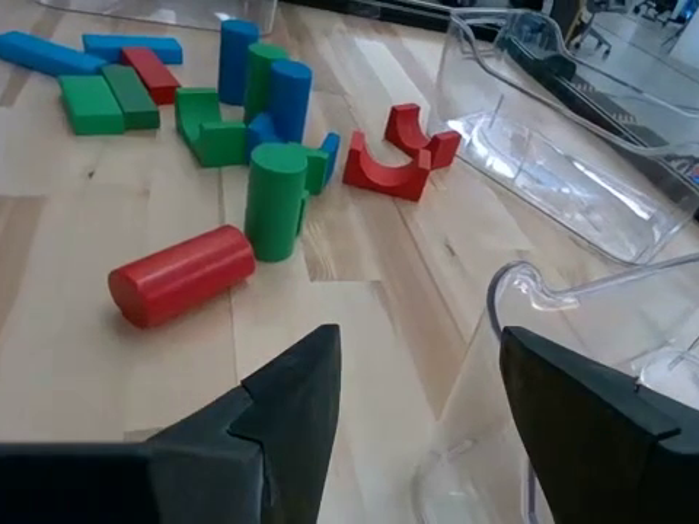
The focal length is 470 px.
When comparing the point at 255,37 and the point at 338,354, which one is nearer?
the point at 338,354

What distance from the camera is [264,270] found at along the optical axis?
27.2 centimetres

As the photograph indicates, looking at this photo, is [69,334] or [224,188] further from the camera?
[224,188]

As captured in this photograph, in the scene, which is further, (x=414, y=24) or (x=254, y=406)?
(x=414, y=24)

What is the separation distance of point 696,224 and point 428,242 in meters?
0.310

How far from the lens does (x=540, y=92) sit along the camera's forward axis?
24.63 inches

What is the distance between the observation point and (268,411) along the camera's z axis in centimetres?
6.7

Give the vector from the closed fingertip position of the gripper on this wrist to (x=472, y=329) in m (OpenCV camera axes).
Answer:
(0.052, 0.020, 0.161)

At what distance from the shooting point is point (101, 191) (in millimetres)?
292

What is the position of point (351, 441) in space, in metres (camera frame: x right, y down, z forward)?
(0.001, 0.078, 0.204)

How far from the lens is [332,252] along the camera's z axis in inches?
11.59

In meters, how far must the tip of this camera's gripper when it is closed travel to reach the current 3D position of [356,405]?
0.122

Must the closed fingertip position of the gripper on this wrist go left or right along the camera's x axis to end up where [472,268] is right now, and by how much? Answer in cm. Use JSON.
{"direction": "right", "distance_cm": 6.3}

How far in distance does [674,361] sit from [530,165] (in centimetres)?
23.5

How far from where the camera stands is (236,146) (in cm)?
33.4

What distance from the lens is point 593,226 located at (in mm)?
389

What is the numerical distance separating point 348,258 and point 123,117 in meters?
0.189

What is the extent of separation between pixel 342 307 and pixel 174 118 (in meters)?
0.217

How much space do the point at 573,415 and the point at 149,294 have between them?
0.190 metres

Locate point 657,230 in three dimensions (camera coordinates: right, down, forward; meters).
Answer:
(0.285, -0.029, 0.410)

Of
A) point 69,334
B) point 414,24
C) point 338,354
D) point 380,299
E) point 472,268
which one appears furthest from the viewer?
point 414,24

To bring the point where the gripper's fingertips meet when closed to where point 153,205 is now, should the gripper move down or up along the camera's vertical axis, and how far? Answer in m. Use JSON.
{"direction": "up", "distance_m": 0.052}

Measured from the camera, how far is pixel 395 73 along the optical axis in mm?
554

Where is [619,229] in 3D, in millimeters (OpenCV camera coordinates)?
(239, -29, 395)

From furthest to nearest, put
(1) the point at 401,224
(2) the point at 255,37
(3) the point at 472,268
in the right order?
1. (2) the point at 255,37
2. (1) the point at 401,224
3. (3) the point at 472,268

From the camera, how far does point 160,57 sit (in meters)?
0.434

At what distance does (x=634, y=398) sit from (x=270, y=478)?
53 mm
